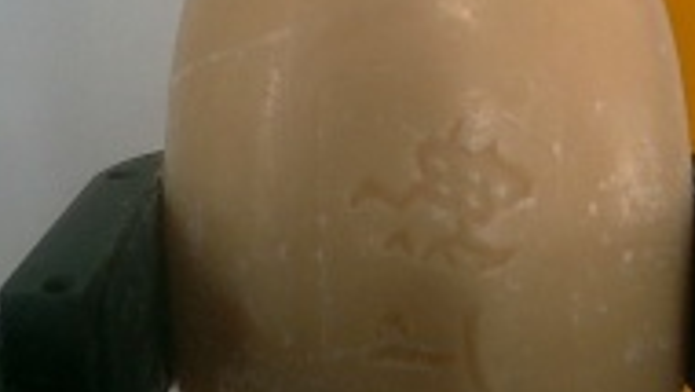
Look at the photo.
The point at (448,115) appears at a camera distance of 7cm.
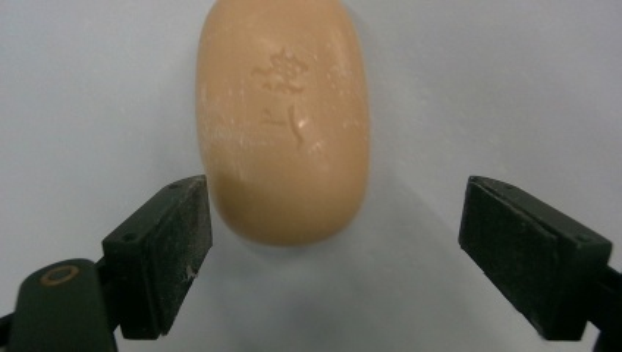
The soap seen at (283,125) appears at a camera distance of 10cm.
